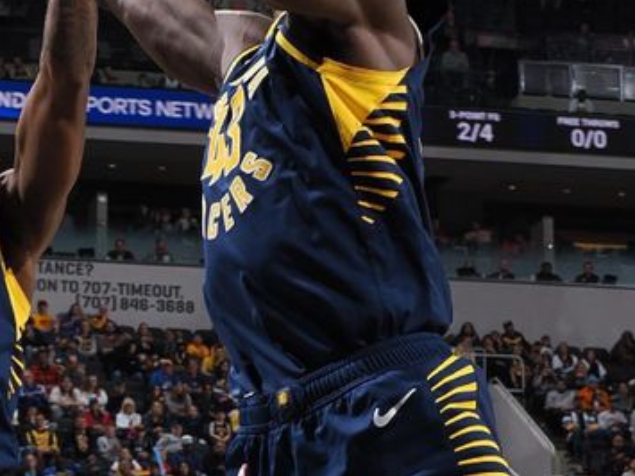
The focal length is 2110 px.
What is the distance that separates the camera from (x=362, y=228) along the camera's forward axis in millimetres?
4813

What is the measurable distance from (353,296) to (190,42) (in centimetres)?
98

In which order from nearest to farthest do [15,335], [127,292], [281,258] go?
[281,258], [15,335], [127,292]

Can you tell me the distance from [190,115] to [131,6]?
102 feet

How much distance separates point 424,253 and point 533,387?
2818 centimetres

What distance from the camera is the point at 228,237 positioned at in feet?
16.0

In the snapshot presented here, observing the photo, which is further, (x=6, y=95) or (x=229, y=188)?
(x=6, y=95)

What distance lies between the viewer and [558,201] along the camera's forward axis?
41.6 meters

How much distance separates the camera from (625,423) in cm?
3150

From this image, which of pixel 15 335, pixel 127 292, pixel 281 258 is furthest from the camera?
pixel 127 292

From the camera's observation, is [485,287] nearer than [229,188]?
No

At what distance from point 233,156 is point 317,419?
664mm

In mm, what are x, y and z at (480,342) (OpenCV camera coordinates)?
(2558, 1644, 33600)

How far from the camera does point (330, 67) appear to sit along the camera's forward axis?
480cm

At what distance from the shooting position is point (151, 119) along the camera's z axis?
3616 centimetres

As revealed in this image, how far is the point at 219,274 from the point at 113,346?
26.6 meters

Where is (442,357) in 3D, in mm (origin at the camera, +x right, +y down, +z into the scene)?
(285, 271, 4858)

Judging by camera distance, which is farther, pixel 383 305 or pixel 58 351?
pixel 58 351

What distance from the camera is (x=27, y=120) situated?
633 cm

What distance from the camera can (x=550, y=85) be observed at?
127 feet

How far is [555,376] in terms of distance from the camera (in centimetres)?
3290

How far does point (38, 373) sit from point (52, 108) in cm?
2342

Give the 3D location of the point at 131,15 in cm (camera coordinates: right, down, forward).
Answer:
(-47, -57, 536)
